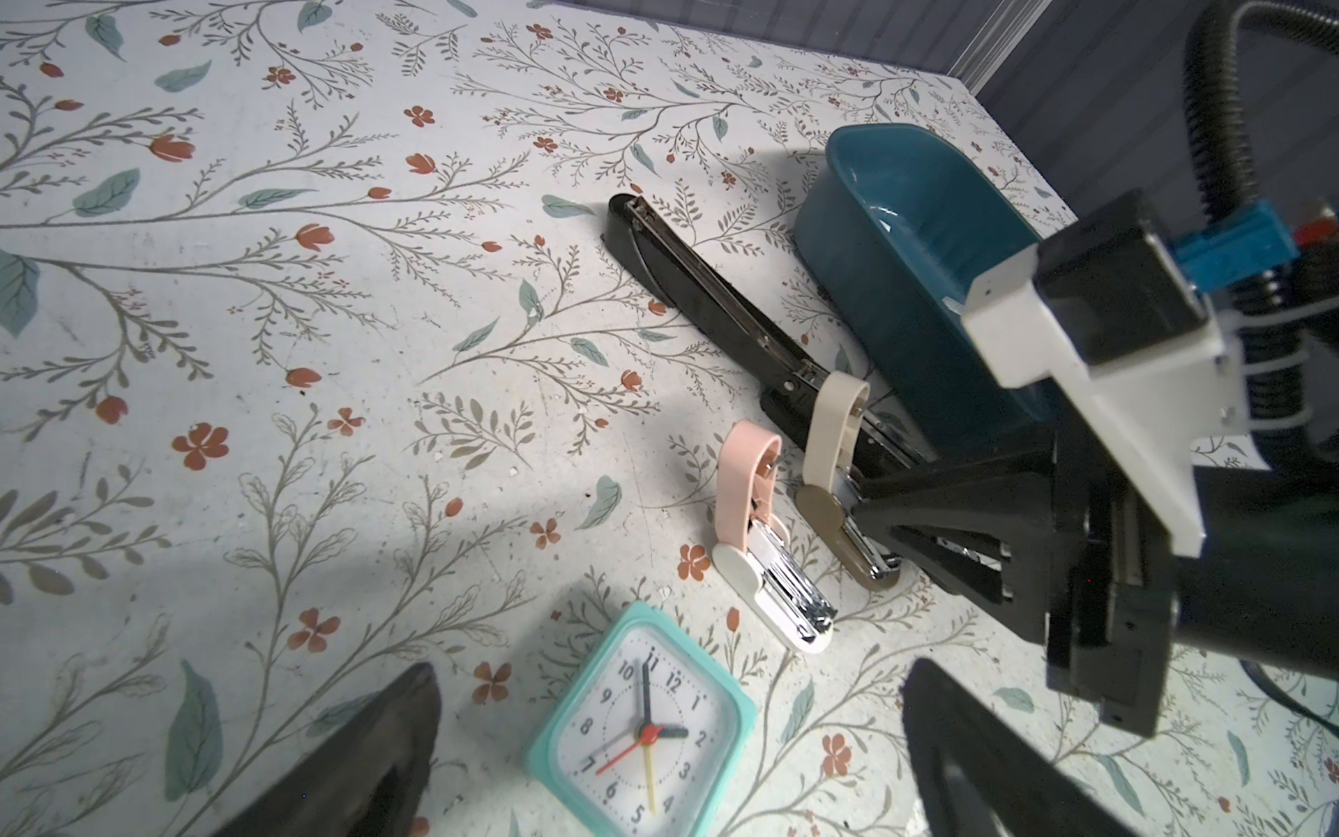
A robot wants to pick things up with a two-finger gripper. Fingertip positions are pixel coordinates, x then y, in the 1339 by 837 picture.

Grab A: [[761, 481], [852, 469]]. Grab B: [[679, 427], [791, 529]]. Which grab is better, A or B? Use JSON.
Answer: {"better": "B", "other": "finger_hits_object"}

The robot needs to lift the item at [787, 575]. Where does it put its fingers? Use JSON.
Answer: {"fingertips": [[731, 598], [788, 523]]}

